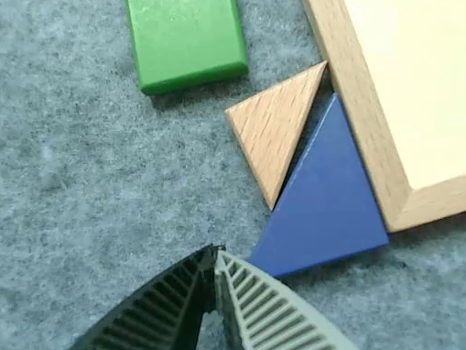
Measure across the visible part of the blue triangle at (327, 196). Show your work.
Physical size: about 3.0 cm
Endpoints: (290, 178), (385, 226)
Size in pixels = sqrt((385 - 290)^2 + (226 - 178)^2) = 106 px
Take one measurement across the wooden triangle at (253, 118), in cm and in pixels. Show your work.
Physical size: about 2.3 cm
Endpoints: (227, 109), (299, 135)
Size in pixels = sqrt((299 - 227)^2 + (135 - 109)^2) = 77 px
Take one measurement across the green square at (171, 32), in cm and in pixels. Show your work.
Physical size: about 3.4 cm
Endpoints: (132, 41), (239, 19)
Size in pixels = sqrt((239 - 132)^2 + (41 - 19)^2) = 109 px
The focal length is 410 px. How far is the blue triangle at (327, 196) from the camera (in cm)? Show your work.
Depth = focal length * physical size / size in pixels = 410 * 3.0 / 106 = 11.6 cm
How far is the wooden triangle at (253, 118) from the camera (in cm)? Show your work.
Depth = focal length * physical size / size in pixels = 410 * 2.3 / 77 = 12.2 cm
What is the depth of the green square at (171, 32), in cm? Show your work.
Depth = focal length * physical size / size in pixels = 410 * 3.4 / 109 = 12.8 cm
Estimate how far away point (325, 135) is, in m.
0.122
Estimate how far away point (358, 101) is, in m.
0.122
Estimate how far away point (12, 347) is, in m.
0.138
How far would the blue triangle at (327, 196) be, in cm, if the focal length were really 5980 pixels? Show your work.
Depth = focal length * physical size / size in pixels = 5980 * 3.0 / 106 = 169.2 cm
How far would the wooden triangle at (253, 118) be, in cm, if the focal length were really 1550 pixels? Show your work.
Depth = focal length * physical size / size in pixels = 1550 * 2.3 / 77 = 46.3 cm
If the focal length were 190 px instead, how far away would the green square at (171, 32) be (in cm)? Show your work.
Depth = focal length * physical size / size in pixels = 190 * 3.4 / 109 = 5.9 cm
